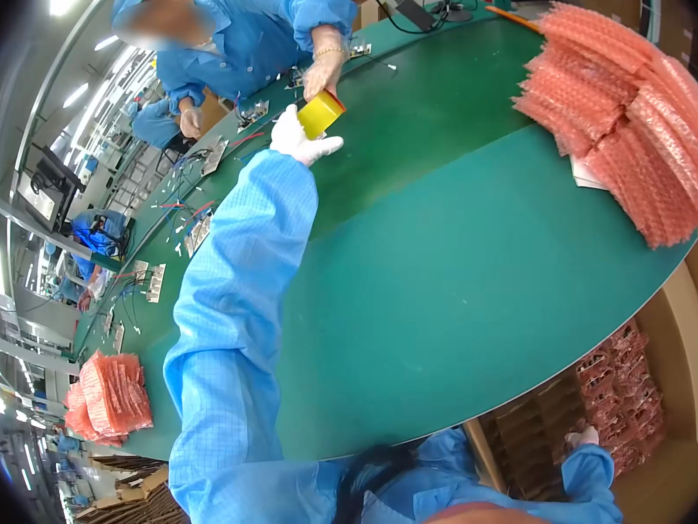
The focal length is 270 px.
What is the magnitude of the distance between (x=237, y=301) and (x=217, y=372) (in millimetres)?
85

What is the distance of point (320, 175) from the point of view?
528 mm

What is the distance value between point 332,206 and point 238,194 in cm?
20.0

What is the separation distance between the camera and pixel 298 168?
31.7 cm

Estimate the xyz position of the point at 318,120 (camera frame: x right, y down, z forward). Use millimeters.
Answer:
(-53, -237, 405)

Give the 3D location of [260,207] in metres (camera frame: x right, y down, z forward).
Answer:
(-0.105, -0.064, 0.300)

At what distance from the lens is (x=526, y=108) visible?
326 mm

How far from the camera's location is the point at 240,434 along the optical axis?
0.166 m

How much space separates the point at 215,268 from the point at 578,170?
0.514 metres

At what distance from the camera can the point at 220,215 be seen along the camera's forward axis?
0.298 m

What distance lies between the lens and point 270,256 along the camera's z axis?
0.320 meters

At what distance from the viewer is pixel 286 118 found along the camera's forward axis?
37.8cm

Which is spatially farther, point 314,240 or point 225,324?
point 314,240

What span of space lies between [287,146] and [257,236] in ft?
0.470

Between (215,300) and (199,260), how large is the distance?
0.155ft

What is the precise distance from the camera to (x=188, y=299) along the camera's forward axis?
224mm

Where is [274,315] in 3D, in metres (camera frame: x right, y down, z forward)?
(-0.088, 0.062, 0.301)

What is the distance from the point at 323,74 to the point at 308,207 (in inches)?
10.14

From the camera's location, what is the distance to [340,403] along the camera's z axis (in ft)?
1.165
